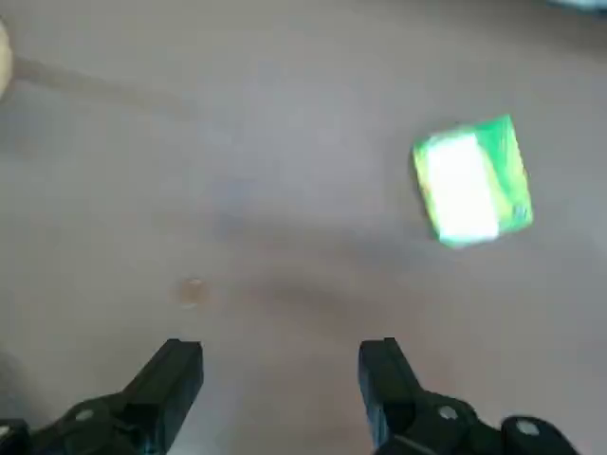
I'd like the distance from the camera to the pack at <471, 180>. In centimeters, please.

41.4 centimeters

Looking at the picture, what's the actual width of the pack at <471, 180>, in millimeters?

123 millimeters

